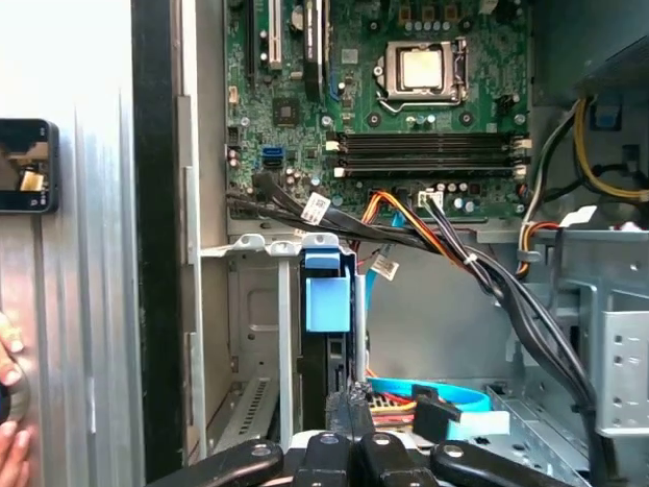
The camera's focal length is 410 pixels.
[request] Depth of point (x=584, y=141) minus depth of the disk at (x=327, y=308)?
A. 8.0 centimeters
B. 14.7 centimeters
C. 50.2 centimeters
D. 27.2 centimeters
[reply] B. 14.7 centimeters
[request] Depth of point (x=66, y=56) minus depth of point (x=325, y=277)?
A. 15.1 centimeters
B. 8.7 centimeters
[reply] A. 15.1 centimeters
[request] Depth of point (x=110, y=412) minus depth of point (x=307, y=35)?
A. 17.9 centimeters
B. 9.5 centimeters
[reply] B. 9.5 centimeters
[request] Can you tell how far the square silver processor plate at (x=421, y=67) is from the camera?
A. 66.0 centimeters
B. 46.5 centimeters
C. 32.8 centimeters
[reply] C. 32.8 centimeters
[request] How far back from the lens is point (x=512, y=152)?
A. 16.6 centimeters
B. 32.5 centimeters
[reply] B. 32.5 centimeters
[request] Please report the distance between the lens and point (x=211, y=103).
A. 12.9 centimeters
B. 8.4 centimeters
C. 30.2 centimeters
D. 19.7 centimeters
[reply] C. 30.2 centimeters
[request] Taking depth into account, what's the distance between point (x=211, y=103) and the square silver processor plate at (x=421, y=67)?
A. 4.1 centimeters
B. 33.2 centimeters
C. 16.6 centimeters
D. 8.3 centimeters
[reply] C. 16.6 centimeters
